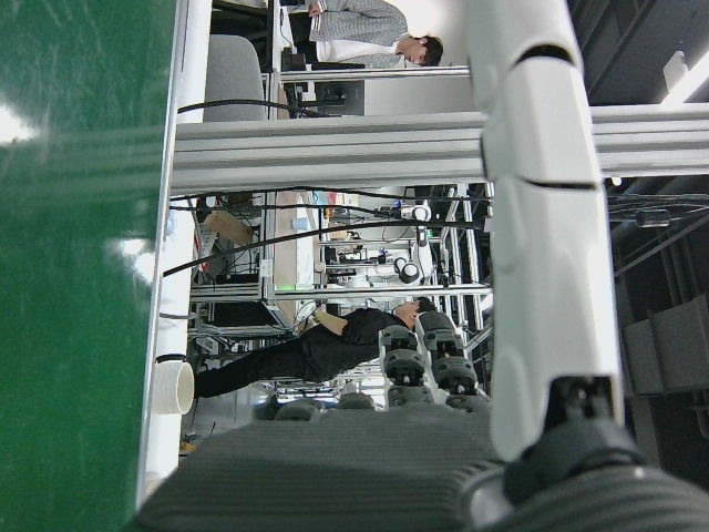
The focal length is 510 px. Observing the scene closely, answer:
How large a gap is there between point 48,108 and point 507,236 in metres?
0.19

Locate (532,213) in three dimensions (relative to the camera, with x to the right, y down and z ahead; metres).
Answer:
(0.022, -0.007, 0.065)

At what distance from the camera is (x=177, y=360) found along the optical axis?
905mm

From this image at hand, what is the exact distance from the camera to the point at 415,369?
0.22 meters

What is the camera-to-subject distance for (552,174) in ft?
0.21

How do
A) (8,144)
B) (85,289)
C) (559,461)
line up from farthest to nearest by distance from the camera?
(85,289), (8,144), (559,461)

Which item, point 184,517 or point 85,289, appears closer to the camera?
point 184,517

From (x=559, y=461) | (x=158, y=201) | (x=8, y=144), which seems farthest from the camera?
(x=158, y=201)

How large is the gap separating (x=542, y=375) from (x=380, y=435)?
0.04 m

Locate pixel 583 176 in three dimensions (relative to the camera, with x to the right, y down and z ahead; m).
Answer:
(0.028, -0.012, 0.064)

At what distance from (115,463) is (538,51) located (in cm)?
24.1

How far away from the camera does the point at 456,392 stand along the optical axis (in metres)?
0.19

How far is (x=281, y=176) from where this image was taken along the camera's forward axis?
468 mm

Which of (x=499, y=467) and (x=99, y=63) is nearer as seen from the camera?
(x=499, y=467)

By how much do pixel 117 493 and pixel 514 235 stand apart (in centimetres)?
23.8

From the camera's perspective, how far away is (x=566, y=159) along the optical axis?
66 millimetres

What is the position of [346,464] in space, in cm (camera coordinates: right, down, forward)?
(-0.2, 3.0, 7.9)

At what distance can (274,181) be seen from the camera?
1.539 ft

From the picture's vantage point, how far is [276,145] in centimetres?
46.9

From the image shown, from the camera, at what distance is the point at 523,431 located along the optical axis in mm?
62

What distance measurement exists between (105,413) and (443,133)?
36.4cm

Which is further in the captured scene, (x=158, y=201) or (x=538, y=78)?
(x=158, y=201)

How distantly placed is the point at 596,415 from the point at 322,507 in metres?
0.04
